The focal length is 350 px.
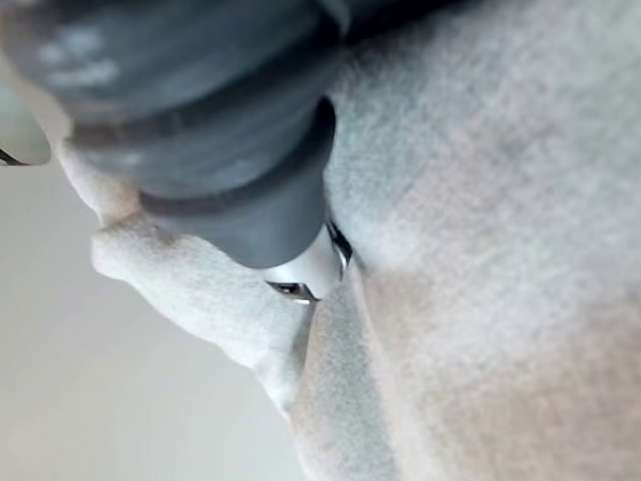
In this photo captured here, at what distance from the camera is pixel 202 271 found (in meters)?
0.108

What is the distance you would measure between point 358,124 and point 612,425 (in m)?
0.078

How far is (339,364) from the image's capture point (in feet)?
0.379

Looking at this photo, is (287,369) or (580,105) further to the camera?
(287,369)

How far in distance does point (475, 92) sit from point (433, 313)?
49mm

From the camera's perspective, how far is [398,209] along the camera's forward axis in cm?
8.1

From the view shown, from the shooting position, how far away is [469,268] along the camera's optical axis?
0.073 m

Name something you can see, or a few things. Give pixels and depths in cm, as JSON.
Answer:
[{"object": "cloth", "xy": [517, 251], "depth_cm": 6.7}]

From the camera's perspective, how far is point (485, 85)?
7.0 cm

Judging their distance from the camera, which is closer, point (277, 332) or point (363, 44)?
point (363, 44)

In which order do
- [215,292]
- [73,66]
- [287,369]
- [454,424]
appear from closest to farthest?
1. [73,66]
2. [454,424]
3. [215,292]
4. [287,369]

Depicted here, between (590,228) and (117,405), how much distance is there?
2.886ft

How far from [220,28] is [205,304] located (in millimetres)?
84

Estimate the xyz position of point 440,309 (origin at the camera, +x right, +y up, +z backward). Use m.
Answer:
(0.028, -0.016, -0.080)

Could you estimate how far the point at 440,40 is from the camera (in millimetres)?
76

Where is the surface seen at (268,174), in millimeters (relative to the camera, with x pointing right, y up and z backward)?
(-10, 12, -66)

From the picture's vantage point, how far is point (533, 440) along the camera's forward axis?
69mm

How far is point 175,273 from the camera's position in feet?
0.356
